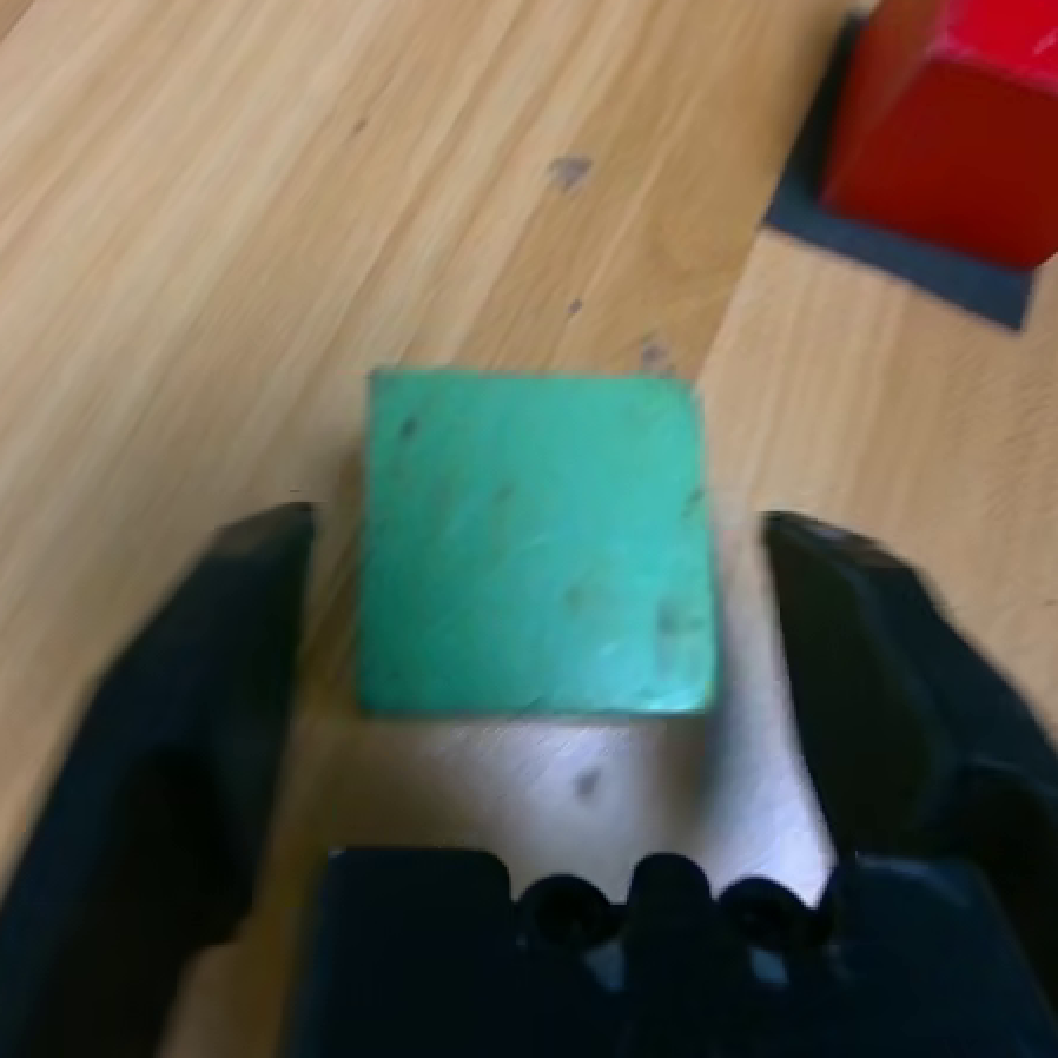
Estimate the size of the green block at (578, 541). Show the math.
Actual size ~ 3.9 cm
Edges: (364, 541), (710, 541)
Size in the image = 710 - 364 = 346 px
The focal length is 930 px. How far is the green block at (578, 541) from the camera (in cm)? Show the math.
Distance from the camera = focal length * actual size / size in the image = 930 * 3.9 / 346 = 10.5 cm
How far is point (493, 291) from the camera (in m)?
0.16
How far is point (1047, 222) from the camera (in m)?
0.15
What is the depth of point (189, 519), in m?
0.14
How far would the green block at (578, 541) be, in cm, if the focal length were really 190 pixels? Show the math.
Distance from the camera = focal length * actual size / size in the image = 190 * 3.9 / 346 = 2.1 cm
